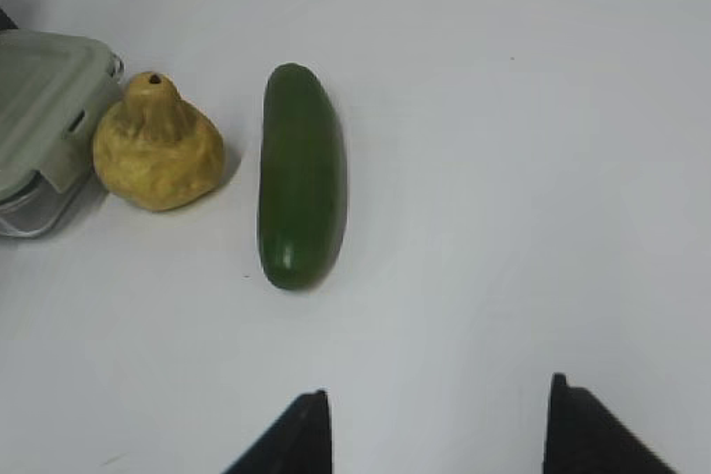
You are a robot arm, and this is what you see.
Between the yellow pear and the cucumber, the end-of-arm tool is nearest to the cucumber.
